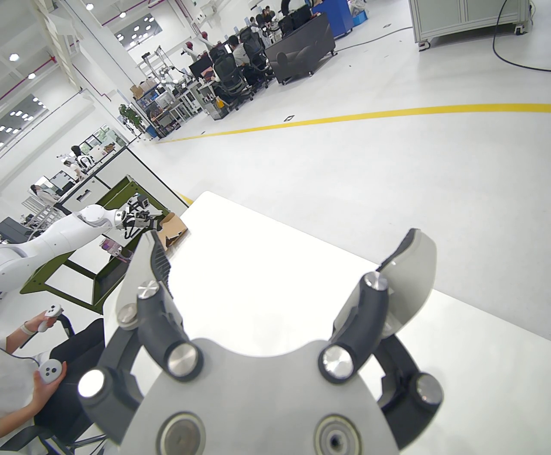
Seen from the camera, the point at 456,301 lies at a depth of 10in.
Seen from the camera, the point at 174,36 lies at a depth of 241in.
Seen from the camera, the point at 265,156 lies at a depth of 89in.
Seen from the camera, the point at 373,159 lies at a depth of 56in.
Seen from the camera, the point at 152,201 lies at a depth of 40in.
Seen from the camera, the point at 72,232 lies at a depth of 25in.
